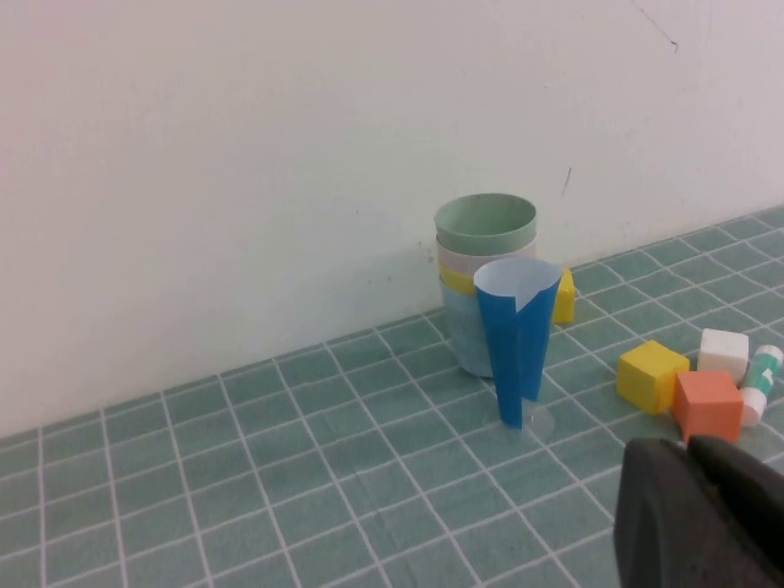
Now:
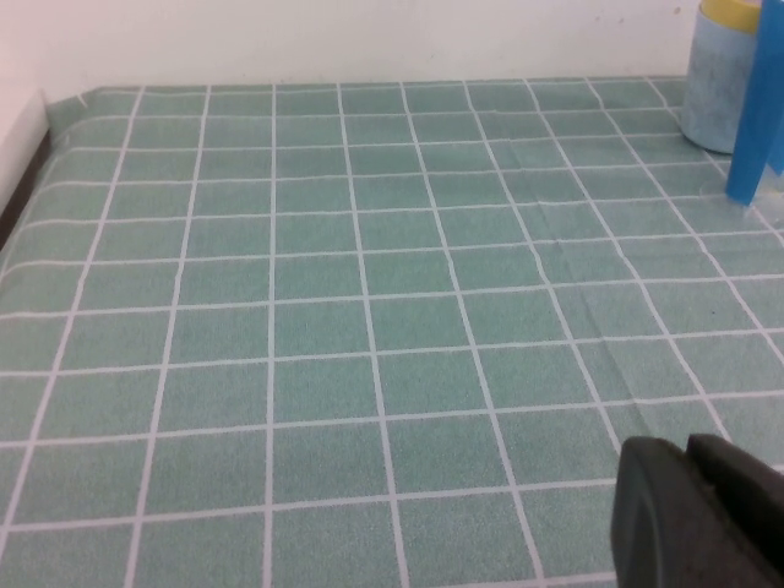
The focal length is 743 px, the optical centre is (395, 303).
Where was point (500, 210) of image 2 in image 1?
[325, 491]
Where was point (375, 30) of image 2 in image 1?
[183, 343]
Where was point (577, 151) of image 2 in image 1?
[380, 407]
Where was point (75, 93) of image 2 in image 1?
out of view
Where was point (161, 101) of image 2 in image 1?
out of view
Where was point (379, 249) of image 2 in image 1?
[225, 569]
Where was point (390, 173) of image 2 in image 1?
[223, 479]
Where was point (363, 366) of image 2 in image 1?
out of view
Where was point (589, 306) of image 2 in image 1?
[414, 574]
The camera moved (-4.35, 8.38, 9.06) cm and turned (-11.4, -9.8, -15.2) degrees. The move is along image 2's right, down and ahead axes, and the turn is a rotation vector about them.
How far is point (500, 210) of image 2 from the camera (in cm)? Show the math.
Match in image 1: (325, 491)
Lens distortion: small
Without the rotation = (325, 491) rotated by (11.4, 9.8, 15.2) degrees = (425, 333)
Shift in y = 333 - 210 = 123 px
Pixels from centre = 333 - 303 = 30 px
Depth = (focal length · move down - pixels from centre · move ahead) / shift = (743 · 8.38 - 30 · 9.06) / 123 = (6226.34 - 271.8) / 123 = 5954.54 / 123 = 48.4 cm
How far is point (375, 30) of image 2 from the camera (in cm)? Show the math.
Match in image 1: (183, 343)
Lens distortion: small
Without the rotation = (183, 343) rotated by (11.4, 9.8, 15.2) degrees = (328, 157)
Shift in y = 157 - 30 = 127 px
Pixels from centre = 157 - 303 = -146 px
Depth = (focal length · move down - pixels from centre · move ahead) / shift = (743 · 8.38 - (-146) · 9.06) / 127 = (6226.34 - (-1322.76)) / 127 = 7549.1 / 127 = 59.4 cm
